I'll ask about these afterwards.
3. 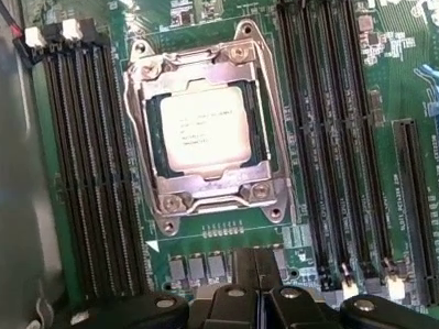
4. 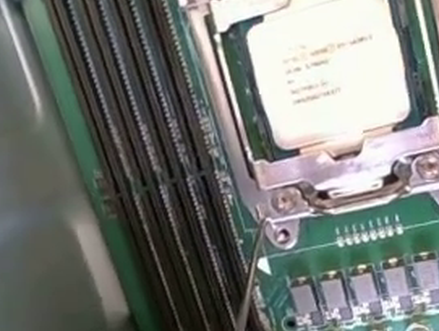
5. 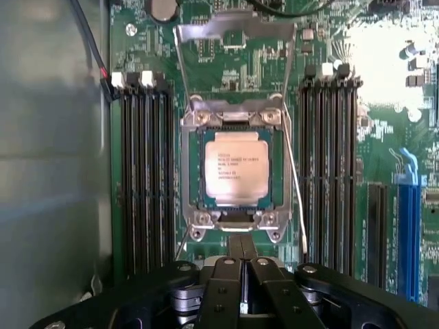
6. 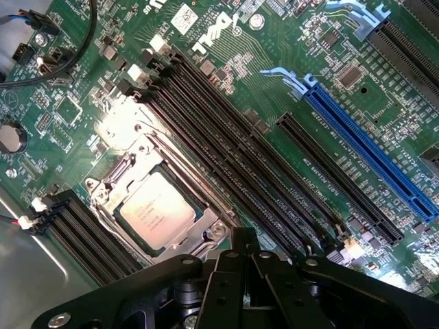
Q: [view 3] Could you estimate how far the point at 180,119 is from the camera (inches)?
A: ~8.5 inches
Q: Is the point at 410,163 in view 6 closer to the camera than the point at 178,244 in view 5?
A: yep
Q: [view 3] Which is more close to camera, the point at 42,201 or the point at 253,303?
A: the point at 253,303
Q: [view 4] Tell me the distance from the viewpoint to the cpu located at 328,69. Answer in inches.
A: ~7.5 inches
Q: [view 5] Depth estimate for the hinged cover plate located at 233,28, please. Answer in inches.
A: ~5.2 inches
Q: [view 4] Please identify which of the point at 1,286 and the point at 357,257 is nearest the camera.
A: the point at 1,286
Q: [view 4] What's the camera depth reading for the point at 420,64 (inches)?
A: ~7.4 inches
